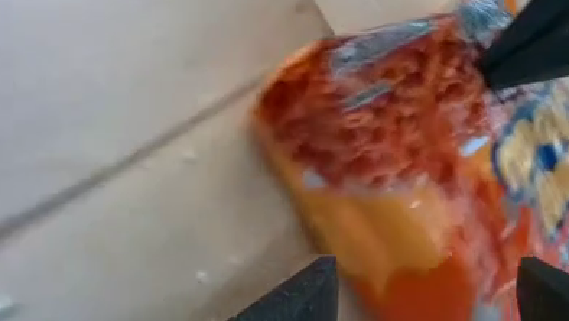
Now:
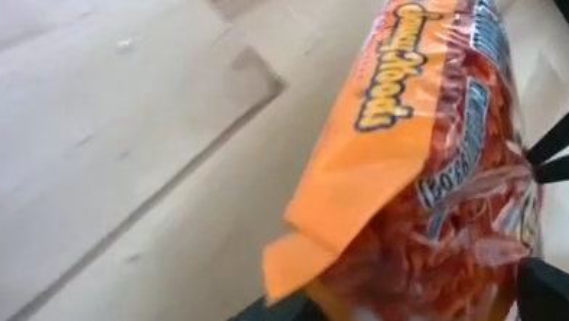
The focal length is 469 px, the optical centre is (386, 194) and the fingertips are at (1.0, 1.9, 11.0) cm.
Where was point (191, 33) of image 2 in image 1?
out of view
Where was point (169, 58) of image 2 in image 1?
out of view
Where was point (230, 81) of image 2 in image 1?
[291, 22]
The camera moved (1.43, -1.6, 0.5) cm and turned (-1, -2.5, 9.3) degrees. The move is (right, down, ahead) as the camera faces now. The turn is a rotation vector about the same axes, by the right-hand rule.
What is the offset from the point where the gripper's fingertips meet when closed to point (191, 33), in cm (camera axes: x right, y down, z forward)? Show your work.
Same point in image 1: out of view, so can't triangulate
Depth ≈ 12.9 cm
Right of the camera = (x - centre x) * depth / focal length = (191 - 386) * 12.9 / 469 = -5.4 cm
Down from the camera = (y - centre y) * depth / focal length = (33 - 194) * 12.9 / 469 = -4.4 cm
Offset = (right, down, depth) - fingertips = (-5.4, -4.4, 12.9) - (1.0, 1.9, 11.0) = (-6.4, -6.3, 1.9) cm
Between the fingers? no
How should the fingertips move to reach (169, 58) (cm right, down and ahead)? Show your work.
Same point in image 1: out of view, so can't triangulate
Depth ≈ 12.2 cm
Right of the camera = (x - centre x) * depth / focal length = (169 - 386) * 12.2 / 469 = -5.6 cm
Down from the camera = (y - centre y) * depth / focal length = (58 - 194) * 12.2 / 469 = -3.5 cm
Offset = (right, down, depth) - fingertips = (-5.6, -3.5, 12.2) - (1.0, 1.9, 11.0) = (-6.6, -5.4, 1.2) cm
Between the fingers? no
